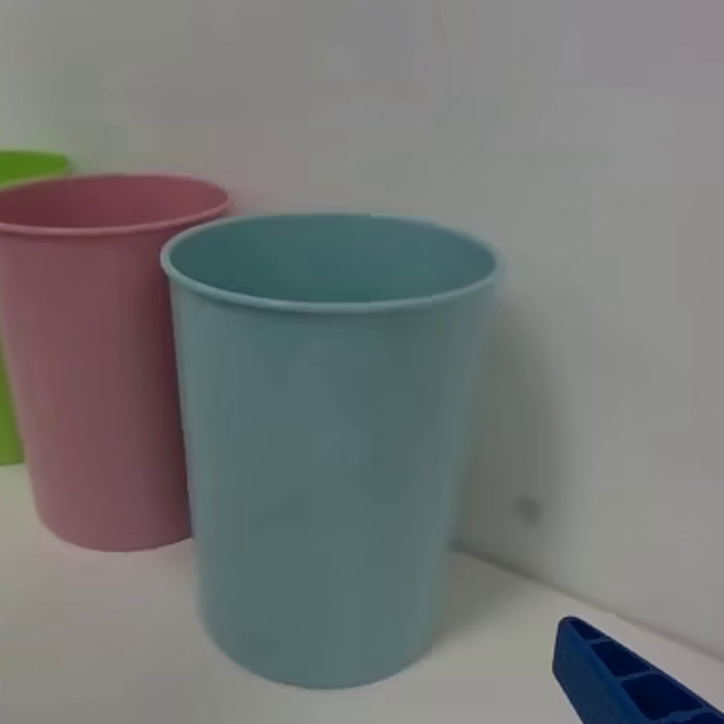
Exceeds 10 cm in width: the light blue bin? Reply YES or NO. YES
real length of the light blue bin? Answer in cm. Round it. Just the number. 27
Can you tell how far the light blue bin is from the camera? Answer in cm. Round it. Just the number. 34
